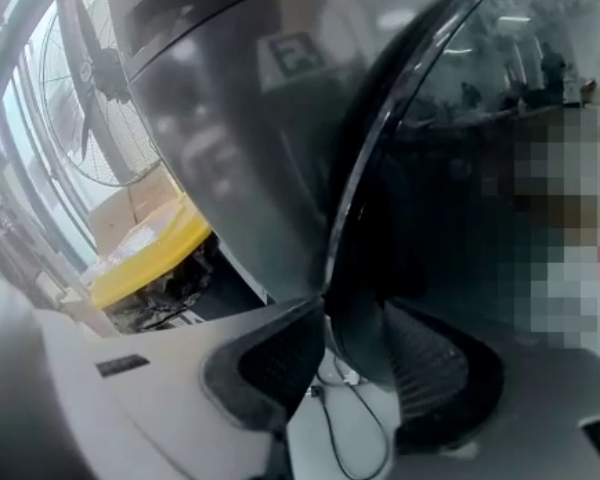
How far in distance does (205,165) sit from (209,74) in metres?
0.051

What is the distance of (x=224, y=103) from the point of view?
0.318 ft

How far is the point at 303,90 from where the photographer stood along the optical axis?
0.089 meters

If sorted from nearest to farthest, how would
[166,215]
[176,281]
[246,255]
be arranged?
[246,255], [176,281], [166,215]

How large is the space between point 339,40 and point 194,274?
1.426 feet

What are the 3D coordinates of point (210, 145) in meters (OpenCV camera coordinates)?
(-0.052, -0.050, 0.111)

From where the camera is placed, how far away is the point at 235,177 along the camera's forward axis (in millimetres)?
118

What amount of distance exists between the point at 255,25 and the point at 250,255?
142 mm

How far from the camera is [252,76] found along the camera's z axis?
0.088 meters

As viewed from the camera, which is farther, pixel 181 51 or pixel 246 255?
pixel 246 255

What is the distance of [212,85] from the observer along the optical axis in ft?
0.299

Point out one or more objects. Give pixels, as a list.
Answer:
- door [463, 75]

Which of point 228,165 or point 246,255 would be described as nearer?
point 228,165

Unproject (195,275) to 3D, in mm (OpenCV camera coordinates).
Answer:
(-202, 73, 412)

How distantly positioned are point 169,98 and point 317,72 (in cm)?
9.6

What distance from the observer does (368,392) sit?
519mm

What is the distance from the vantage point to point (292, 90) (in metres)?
0.090

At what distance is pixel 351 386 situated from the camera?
0.552 meters
